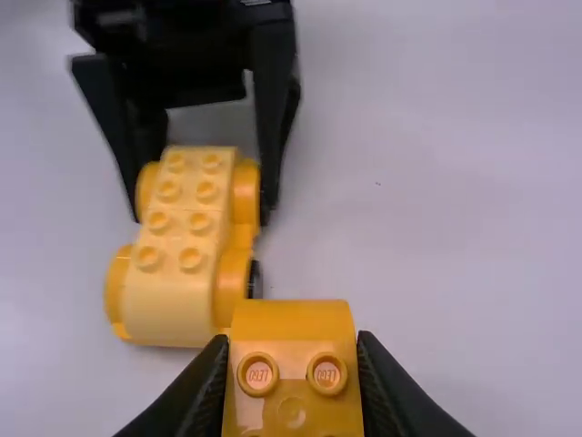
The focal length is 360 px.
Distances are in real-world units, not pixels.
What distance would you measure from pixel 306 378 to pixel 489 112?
22.3cm

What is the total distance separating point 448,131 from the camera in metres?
0.222

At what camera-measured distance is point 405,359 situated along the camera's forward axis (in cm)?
14.9

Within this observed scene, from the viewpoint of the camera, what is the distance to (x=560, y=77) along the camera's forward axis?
0.250 m

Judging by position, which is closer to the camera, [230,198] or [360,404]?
[360,404]

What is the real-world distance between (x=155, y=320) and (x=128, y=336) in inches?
0.61

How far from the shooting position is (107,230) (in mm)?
186

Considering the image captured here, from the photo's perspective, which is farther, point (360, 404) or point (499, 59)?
point (499, 59)

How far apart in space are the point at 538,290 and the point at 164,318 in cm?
16.5

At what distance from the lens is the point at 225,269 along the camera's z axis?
13.7cm

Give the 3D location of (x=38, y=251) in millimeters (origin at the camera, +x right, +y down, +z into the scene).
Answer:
(-129, 15, 180)

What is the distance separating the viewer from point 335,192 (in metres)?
0.197

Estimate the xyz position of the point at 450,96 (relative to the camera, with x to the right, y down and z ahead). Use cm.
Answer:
(10.7, -8.5, 24.0)

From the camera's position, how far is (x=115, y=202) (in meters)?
0.196

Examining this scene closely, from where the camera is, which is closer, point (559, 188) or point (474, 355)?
point (474, 355)

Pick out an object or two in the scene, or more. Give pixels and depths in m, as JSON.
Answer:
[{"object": "small orange-yellow block", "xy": [291, 373], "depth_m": 0.084}]

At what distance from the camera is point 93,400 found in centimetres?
14.2

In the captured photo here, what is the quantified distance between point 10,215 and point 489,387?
24.8cm
